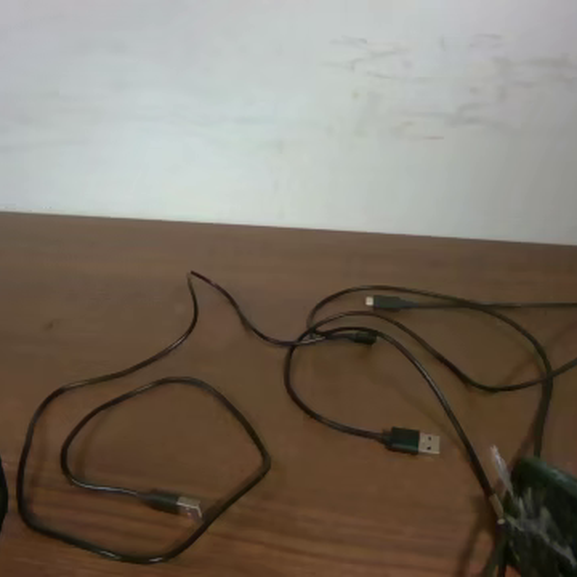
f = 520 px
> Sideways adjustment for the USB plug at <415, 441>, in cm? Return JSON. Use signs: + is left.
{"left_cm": -10}
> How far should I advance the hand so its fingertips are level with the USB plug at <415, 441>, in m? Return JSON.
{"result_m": 0.19}
